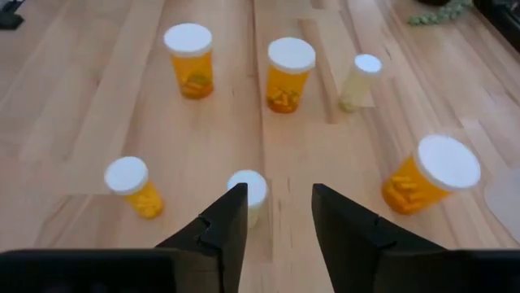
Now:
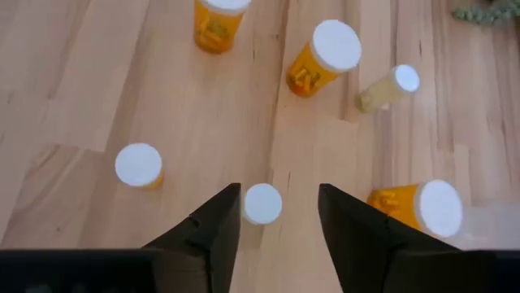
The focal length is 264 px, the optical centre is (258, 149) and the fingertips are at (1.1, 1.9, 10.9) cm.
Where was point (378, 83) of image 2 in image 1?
[348, 79]
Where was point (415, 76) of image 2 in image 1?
[376, 59]
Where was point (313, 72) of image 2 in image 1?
[288, 91]
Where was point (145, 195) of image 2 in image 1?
[147, 225]
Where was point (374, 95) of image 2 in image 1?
[349, 91]
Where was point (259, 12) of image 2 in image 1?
[232, 63]
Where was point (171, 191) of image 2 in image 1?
[172, 216]
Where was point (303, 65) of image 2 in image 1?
[278, 88]
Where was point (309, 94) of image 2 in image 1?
[290, 108]
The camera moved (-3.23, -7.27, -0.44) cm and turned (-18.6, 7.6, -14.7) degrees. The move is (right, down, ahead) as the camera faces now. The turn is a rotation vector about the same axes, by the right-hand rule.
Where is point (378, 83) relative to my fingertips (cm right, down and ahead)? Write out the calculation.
Match in image 1: (348, 79)
Lens distortion: small
Without the rotation = (348, 79) rotated by (18.6, -7.6, 14.7) degrees = (347, 6)
Parallax in y = 6 - 83 = -77 px
Pixels from centre = 6 - 149 = -143 px
Depth = (focal length · move down - pixels from centre · move ahead) / parallax = (264 · (-7.27) - (-143) · (-0.44)) / (-77) = (-1919.28 - 62.92) / (-77) = -1982.2 / (-77) = 25.7 cm
Right of the camera = (x - centre x) · depth / focal length = (378 - 258) · 25.7 / 264 = 11.7 cm
Down from the camera = (y - centre y) · depth / focal length = (83 - 149) · 25.7 / 264 = -6.4 cm
From the fingertips = (right, down, depth) - fingertips = (11.7, -6.4, 25.7) - (1.1, 1.9, 10.9) = (10.6, -8.3, 14.8) cm
Between the fingers? no
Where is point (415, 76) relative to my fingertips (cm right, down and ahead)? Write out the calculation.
Match in image 1: (376, 59)
Lens distortion: small
Without the rotation = (376, 59) rotated by (18.6, -7.6, 14.7) degrees = (383, -8)
Parallax in y = -8 - 76 = -84 px
Pixels from centre = -8 - 149 = -157 px
Depth = (focal length · move down - pixels from centre · move ahead) / parallax = (264 · (-7.27) - (-157) · (-0.44)) / (-84) = (-1919.28 - 69.08) / (-84) = -1988.36 / (-84) = 23.7 cm
Right of the camera ≈ 14.3 cm
Down from the camera ≈ -6.6 cm
From the fingertips = (right, down, depth) - fingertips = (14.3, -6.6, 23.7) - (1.1, 1.9, 10.9) = (13.2, -8.5, 12.8) cm
Between the fingers? no
